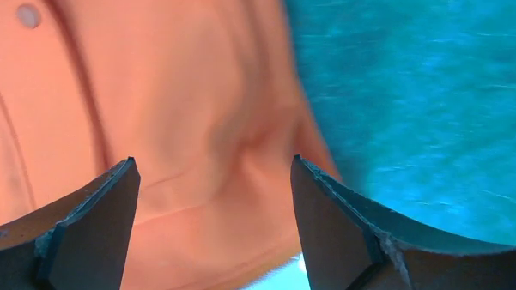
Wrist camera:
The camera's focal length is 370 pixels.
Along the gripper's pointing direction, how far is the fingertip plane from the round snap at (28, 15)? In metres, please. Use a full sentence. Along the tool axis, the round snap at (28, 15) sits beyond the tool tip by 0.117 m.
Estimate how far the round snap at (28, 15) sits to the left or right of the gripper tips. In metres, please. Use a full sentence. To be in line with the round snap at (28, 15), the fingertips should slide 0.116 m left.
